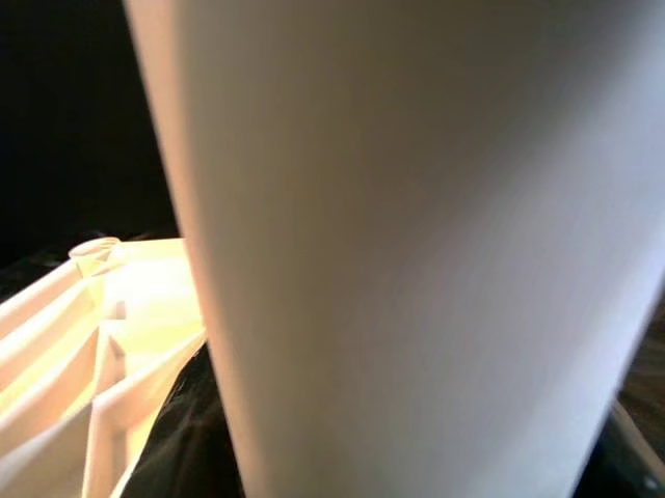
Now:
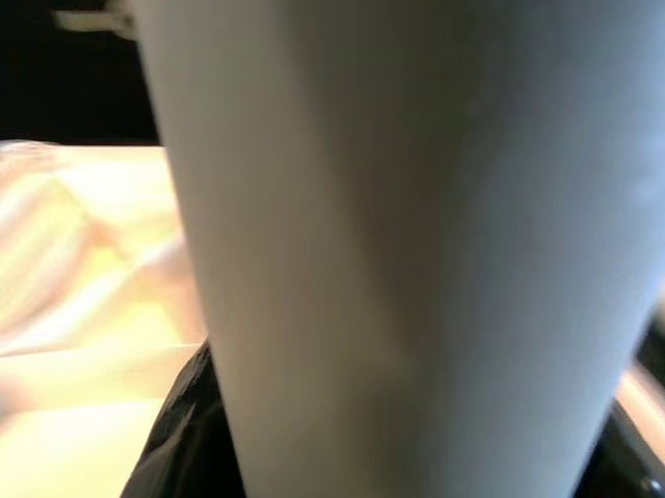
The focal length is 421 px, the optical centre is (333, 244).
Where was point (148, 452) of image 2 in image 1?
on the gripper
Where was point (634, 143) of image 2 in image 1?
out of view
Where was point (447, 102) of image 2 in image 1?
out of view
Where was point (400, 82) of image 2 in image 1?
out of view
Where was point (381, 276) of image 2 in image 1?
out of view
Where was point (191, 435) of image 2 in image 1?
on the gripper
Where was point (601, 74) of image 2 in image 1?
out of view
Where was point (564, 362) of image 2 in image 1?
out of view
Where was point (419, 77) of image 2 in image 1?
out of view
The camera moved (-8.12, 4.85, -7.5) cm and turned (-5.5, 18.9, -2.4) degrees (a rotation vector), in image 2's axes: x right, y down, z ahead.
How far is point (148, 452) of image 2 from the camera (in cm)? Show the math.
Same point in image 1: it moves with the camera, so can't triangulate
Depth by eye ≈ 6.2 cm
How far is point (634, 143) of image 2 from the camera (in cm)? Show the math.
Same point in image 1: out of view, so can't triangulate
Depth by eye ≈ 6.8 cm
